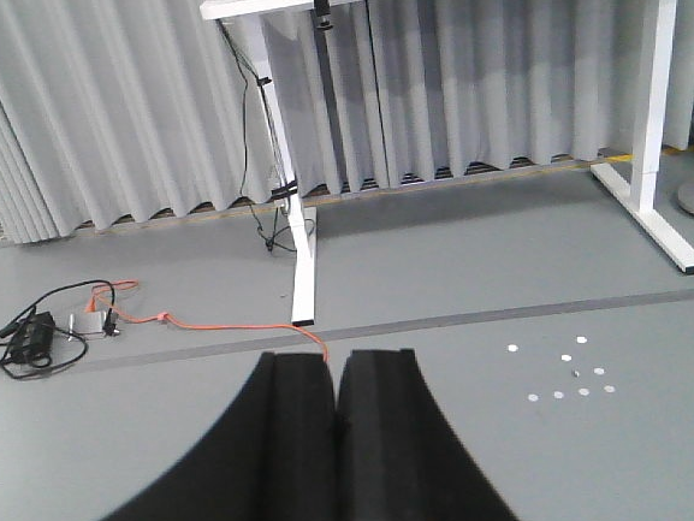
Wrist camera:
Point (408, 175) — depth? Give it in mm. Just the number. 2266
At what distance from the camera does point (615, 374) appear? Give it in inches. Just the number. 52.1
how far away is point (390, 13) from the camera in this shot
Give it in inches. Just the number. 75.1
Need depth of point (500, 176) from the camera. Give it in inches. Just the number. 87.1
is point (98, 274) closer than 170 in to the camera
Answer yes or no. yes
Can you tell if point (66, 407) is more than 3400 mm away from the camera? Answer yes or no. no
